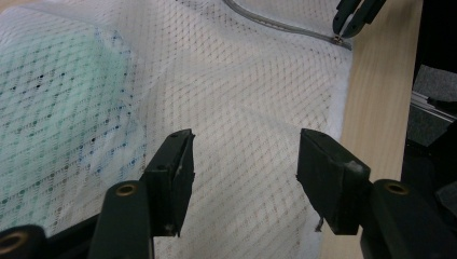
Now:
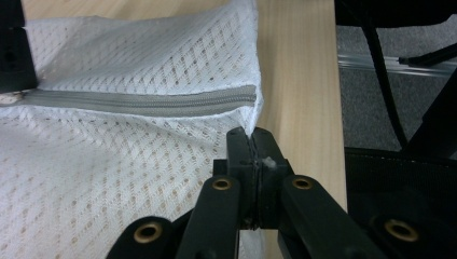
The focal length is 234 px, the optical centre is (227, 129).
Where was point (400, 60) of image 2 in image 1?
[428, 100]
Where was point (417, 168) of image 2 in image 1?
[433, 159]
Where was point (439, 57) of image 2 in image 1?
out of view
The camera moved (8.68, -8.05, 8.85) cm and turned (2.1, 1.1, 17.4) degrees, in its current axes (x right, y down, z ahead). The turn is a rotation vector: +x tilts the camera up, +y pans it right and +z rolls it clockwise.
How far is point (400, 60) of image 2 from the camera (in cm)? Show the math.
In image 1: (428, 100)
Lens distortion: small
With the camera's turn undone = (428, 100) rotated by (-2.1, -1.1, -17.4) degrees = (403, 52)
Disparity in y = 52 − 60 = -8 px, too small to triangulate
Estimated depth ≈ 142.1 cm
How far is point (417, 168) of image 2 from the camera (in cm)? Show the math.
In image 1: (433, 159)
Lens distortion: small
With the camera's turn undone = (433, 159) rotated by (-2.1, -1.1, -17.4) degrees = (426, 106)
Disparity in y = 106 − 168 = -62 px
Pixels from centre = 106 − 129 = -23 px
Depth = (focal length × move down − pixels from centre × move ahead) ÷ disparity = (234 × (-8.05) − (-23) × 8.85) ÷ (-62) = (-1883.7 − (-203.55)) ÷ (-62) = -1680.15 ÷ (-62) = 27.1 cm
